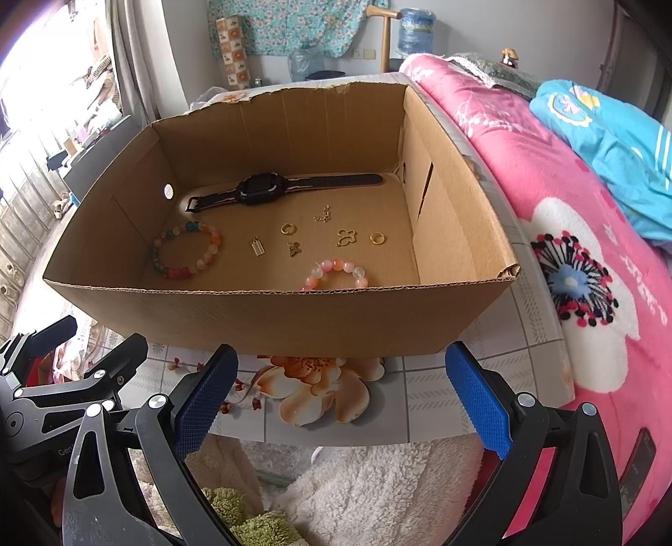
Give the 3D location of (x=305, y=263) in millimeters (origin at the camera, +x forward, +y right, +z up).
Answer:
(227, -33, 12)

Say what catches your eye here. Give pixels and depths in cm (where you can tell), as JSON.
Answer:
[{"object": "pink bead bracelet", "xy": [336, 273]}, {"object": "pink blanket", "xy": [546, 219], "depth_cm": 22.0}, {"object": "black watch", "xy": [260, 190], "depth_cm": 26.0}]

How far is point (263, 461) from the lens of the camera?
50.7cm

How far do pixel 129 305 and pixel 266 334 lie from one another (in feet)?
0.258

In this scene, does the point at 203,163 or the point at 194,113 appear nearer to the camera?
the point at 194,113

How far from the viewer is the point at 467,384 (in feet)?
0.273

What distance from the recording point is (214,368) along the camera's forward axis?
0.276ft

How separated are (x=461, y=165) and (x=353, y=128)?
0.164 meters

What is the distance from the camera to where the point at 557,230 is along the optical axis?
0.207m

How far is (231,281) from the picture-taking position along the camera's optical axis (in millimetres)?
218

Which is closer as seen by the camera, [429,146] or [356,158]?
[429,146]

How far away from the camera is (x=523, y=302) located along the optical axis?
0.573 ft

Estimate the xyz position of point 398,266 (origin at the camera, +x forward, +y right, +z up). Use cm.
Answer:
(22.2, 4.8, 1.0)

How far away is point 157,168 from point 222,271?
17.1 cm

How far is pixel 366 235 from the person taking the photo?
0.240 meters

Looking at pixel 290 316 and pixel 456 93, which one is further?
pixel 456 93

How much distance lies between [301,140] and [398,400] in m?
0.265

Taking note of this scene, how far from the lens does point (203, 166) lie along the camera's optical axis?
267 millimetres
